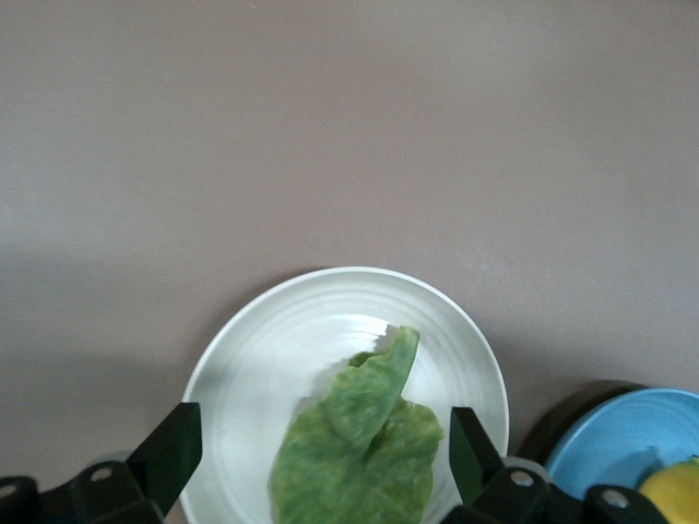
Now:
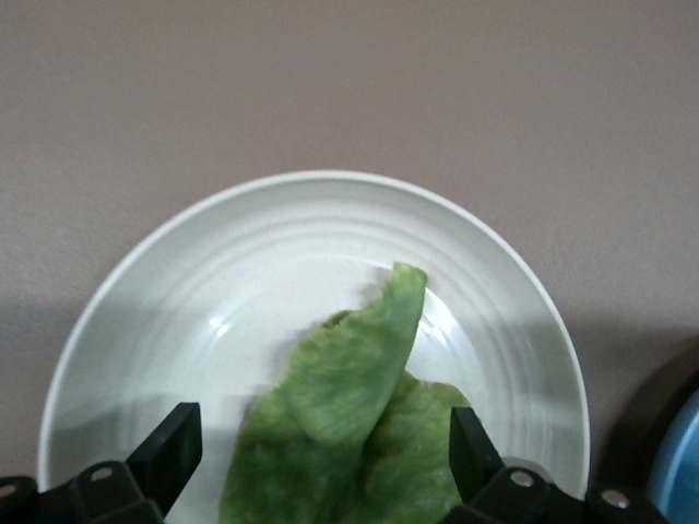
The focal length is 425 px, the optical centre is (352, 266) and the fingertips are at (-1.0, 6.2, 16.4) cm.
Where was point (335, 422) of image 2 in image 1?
[355, 426]
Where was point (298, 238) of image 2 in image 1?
[339, 302]
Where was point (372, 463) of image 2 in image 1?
[373, 452]
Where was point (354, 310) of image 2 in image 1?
[370, 353]
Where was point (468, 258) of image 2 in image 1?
[446, 325]
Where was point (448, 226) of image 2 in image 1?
[437, 304]
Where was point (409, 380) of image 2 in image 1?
[401, 401]
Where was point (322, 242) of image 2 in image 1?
[354, 306]
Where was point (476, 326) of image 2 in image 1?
[447, 368]
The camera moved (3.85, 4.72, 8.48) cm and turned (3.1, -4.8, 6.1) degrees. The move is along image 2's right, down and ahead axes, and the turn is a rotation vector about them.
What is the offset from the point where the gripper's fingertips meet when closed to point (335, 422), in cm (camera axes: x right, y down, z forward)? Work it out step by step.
Same point in image 1: (355, 426)
Lens distortion: small
Without the rotation = (355, 426) rotated by (-3.1, 4.8, -6.1) degrees = (410, 451)
Disparity in x = 410 − 335 = 75 px
Pixels from centre = 410 − 352 = 58 px
Depth = (focal length × move right − pixels from centre × move ahead) / disparity = (425 × 3.85 − 58 × 8.48) / 75 = (1636.25 − 491.84) / 75 = 1144.41 / 75 = 15.3 cm
Right of the camera = (x − centre x) × depth / focal length = (335 − 352) × 15.3 / 425 = -0.6 cm
Down from the camera = (y − centre y) × depth / focal length = (422 − 266) × 15.3 / 425 = 5.6 cm
From the fingertips = (right, down, depth) − fingertips = (-0.6, 5.6, 15.3) − (-1.0, 6.2, 16.4) = (0.4, -0.6, -1.1) cm
Is that point where the fingertips would close? yes
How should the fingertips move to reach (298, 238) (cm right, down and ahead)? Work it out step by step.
Same point in image 1: (339, 302)
Lens distortion: small
Without the rotation = (339, 302) rotated by (-3.1, 4.8, -6.1) degrees = (380, 325)
Disparity in y = 325 − 238 = 87 px
Pixels from centre = 325 − 266 = 59 px
Depth = (focal length × move down − pixels from centre × move ahead) / disparity = (425 × 4.72 − 59 × 8.48) / 87 = (2006 − 500.32) / 87 = 1505.68 / 87 = 17.3 cm
Right of the camera = (x − centre x) × depth / focal length = (298 − 352) × 17.3 / 425 = -2.2 cm
Down from the camera = (y − centre y) × depth / focal length = (238 − 266) × 17.3 / 425 = -1.1 cm
From the fingertips = (right, down, depth) − fingertips = (-2.2, -1.1, 17.3) − (-1.0, 6.2, 16.4) = (-1.2, -7.3, 0.9) cm
Is that point where the fingertips would close? no
